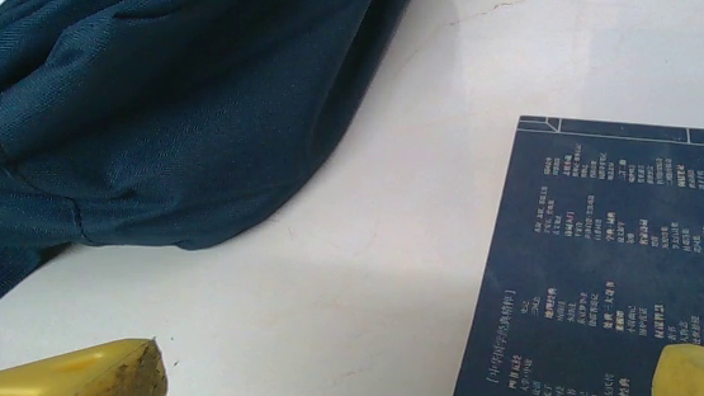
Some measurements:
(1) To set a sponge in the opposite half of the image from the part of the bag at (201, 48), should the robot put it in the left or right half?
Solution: right
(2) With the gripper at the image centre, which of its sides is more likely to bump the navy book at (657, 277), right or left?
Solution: right
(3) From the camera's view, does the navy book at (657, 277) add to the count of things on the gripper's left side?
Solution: no
